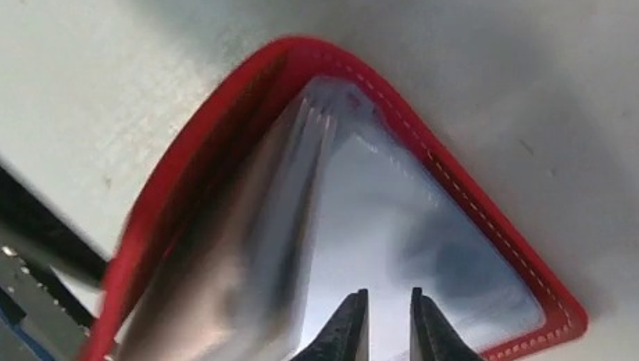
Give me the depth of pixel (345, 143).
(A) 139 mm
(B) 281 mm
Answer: (A)
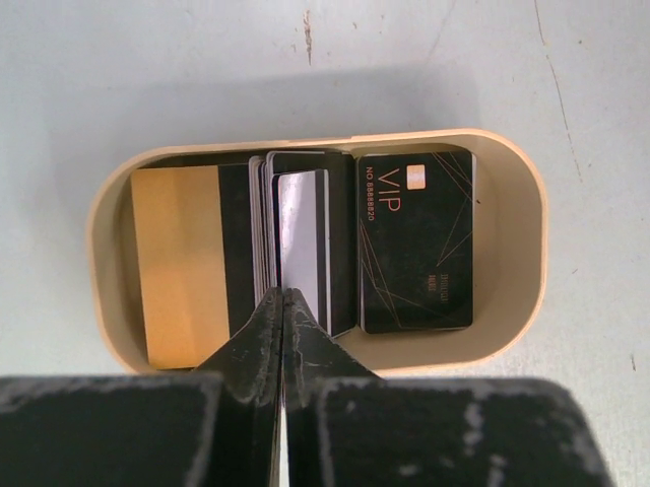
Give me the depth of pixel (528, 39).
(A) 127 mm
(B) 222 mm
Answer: (B)
